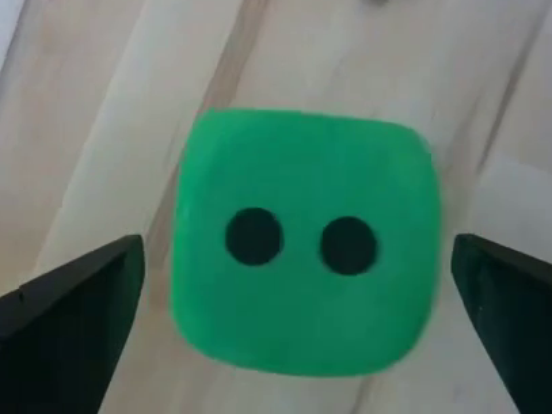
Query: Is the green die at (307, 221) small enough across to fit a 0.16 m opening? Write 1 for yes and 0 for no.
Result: 1
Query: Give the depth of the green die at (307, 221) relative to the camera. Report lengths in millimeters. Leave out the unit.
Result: 124
